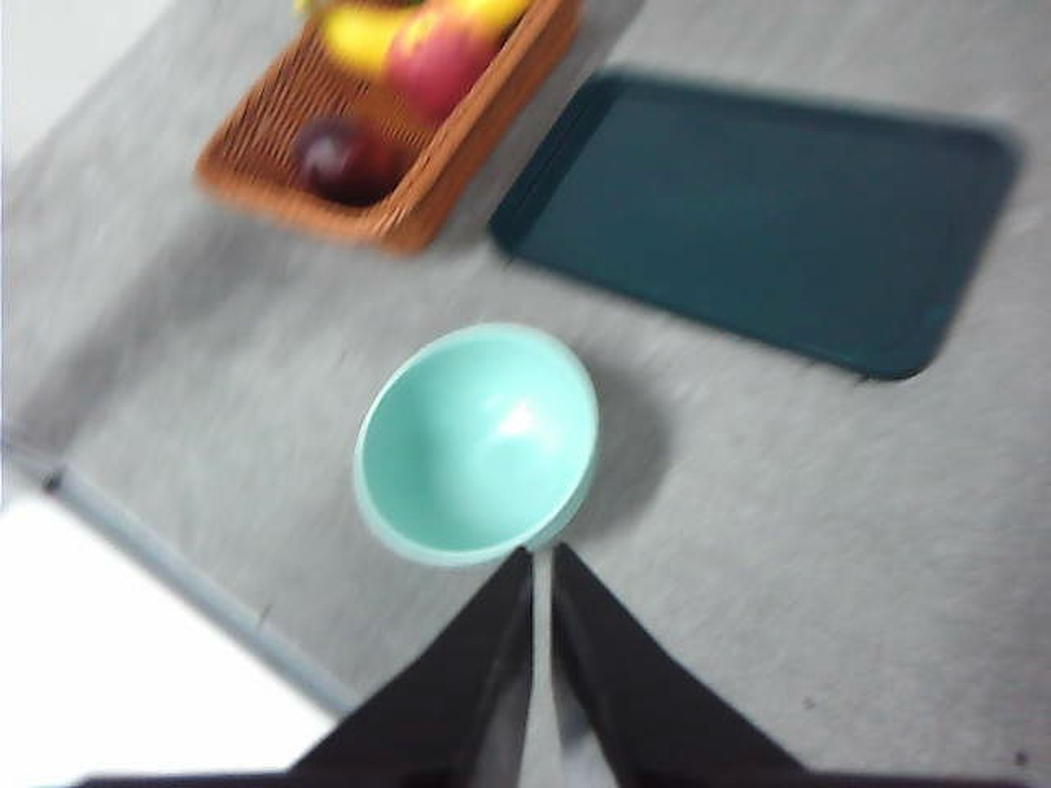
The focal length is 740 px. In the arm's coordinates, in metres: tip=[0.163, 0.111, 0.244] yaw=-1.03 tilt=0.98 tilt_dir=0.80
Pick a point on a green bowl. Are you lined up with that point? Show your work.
Green bowl: pixel (480, 435)
Where the gripper would land if lowered vertically: (730, 742)
Error right in the picture ≈ -0.110 m
Error up in the picture ≈ 0.151 m
Picture right, in the arm's axes = (cos(yaw), sin(yaw)) = (cos(-1.03), sin(-1.03)) = (0.515, -0.857)
Picture up, in the arm's axes = (-sin(yaw), cos(yaw)) = (0.857, 0.515)
Move = error right × picture right + error up × picture up = -0.110 × (0.515, -0.857) + 0.151 × (0.857, 0.515) = (0.073, 0.172) m
Goal = tip + move = (0.163, 0.111) + (0.073, 0.172) = (0.236, 0.283) m
Distance to move = √(0.073² + 0.172²) = 0.187 m
Lined up (within 0.02 m)? 0.187 ≥ 0.02, so no
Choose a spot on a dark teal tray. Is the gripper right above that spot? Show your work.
Dark teal tray: pixel (815, 230)
Where the gripper would land if lowered vertically: (730, 742)
Error right in the picture ≈ 0.079 m
Error up in the picture ≈ 0.246 m
Picture right, in the arm's axes = (cos(yaw), sin(yaw)) = (cos(-1.03), sin(-1.03)) = (0.515, -0.857)
Picture up, in the arm's axes = (-sin(yaw), cos(yaw)) = (0.857, 0.515)
Move = error right × picture right + error up × picture up = 0.079 × (0.515, -0.857) + 0.246 × (0.857, 0.515) = (0.252, 0.059) m
Goal = tip + move = (0.163, 0.111) + (0.252, 0.059) = (0.415, 0.170) m
Distance to move = √(0.252² + 0.059²) = 0.259 m
Lined up (within 0.02 m)? 0.259 ≥ 0.02, so no
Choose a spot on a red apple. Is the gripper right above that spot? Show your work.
Red apple: pixel (439, 56)
Where the gripper would land if lowered vertically: (730, 742)
Error right in the picture ≈ -0.118 m
Error up in the picture ≈ 0.384 m
Picture right, in the arm's axes = (cos(yaw), sin(yaw)) = (cos(-1.03), sin(-1.03)) = (0.515, -0.857)
Picture up, in the arm's axes = (-sin(yaw), cos(yaw)) = (0.857, 0.515)
Move = error right × picture right + error up × picture up = -0.118 × (0.515, -0.857) + 0.384 × (0.857, 0.515) = (0.268, 0.299) m
Goal = tip + move = (0.163, 0.111) + (0.268, 0.299) = (0.431, 0.410) m
Distance to move = √(0.268² + 0.299²) = 0.402 m
Lined up (within 0.02 m)? 0.402 ≥ 0.02, so no
